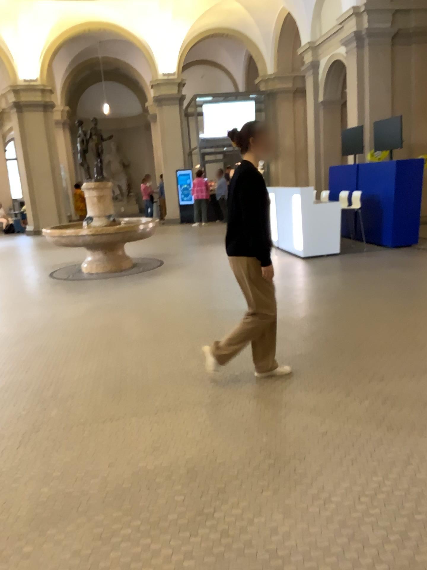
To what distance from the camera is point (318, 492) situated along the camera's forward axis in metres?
2.14

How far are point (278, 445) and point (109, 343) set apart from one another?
225 cm

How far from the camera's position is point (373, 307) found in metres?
4.85

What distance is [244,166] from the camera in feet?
9.61

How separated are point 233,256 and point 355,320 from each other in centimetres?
194

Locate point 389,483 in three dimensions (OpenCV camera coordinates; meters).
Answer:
(0.80, 0.91, 2.17)

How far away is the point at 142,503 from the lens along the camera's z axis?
2.16 m

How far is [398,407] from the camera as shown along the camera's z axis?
2.83 m

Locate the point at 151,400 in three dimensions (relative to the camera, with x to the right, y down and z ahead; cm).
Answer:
(-42, 78, 315)

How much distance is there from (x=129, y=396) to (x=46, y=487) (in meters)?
0.97

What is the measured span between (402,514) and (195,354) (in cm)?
220

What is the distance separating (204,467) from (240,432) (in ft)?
1.22

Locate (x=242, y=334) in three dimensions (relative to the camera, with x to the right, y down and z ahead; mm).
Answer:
(187, 338, 3184)

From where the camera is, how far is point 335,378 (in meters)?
3.29

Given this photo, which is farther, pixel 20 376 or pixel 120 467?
pixel 20 376

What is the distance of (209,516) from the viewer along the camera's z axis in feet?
6.70

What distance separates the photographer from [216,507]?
2094 millimetres

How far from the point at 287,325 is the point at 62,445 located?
2455 mm

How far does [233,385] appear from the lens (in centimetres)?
329
